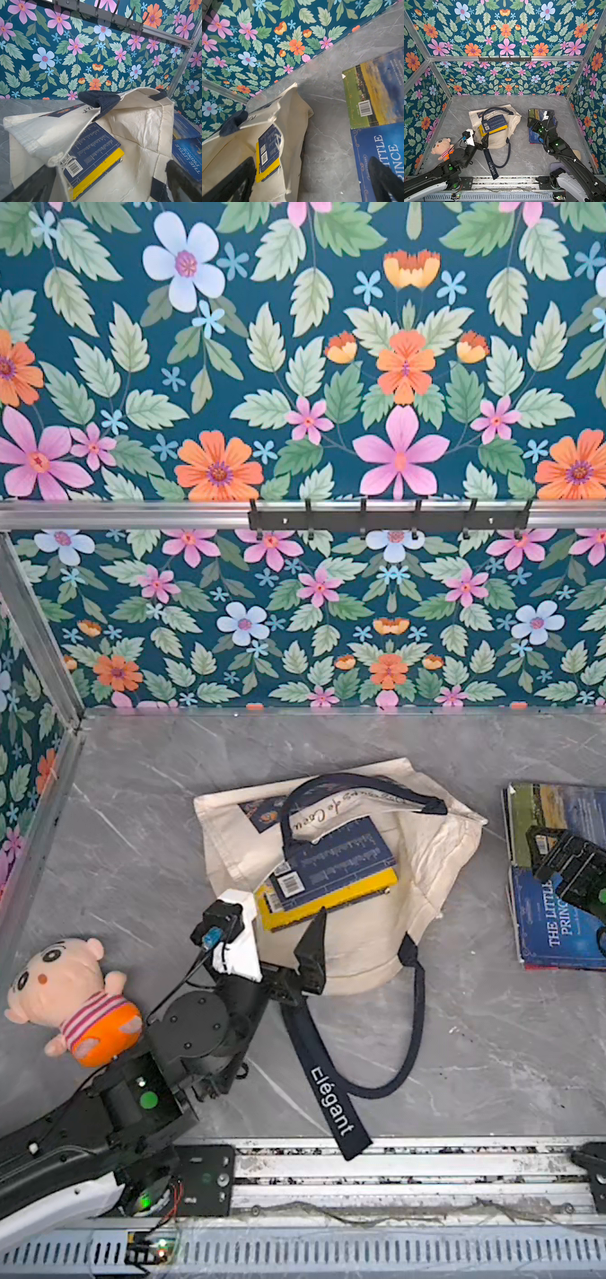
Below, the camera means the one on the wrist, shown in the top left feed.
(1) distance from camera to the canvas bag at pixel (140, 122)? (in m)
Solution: 0.307 metres
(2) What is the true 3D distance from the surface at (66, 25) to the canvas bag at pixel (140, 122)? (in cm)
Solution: 47.8 centimetres
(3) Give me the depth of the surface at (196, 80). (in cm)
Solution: 64.7 centimetres
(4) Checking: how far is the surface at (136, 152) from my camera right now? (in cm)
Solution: 30.5 centimetres
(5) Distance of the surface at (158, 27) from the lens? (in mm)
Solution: 586 millimetres
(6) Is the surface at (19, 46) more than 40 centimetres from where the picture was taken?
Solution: yes
